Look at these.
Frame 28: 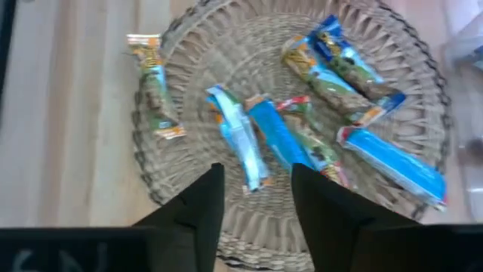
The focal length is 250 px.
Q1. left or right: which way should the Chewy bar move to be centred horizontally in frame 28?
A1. Left.

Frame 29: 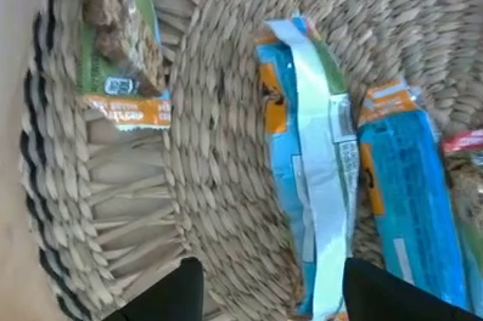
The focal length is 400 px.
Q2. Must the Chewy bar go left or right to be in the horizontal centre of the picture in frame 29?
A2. Right.

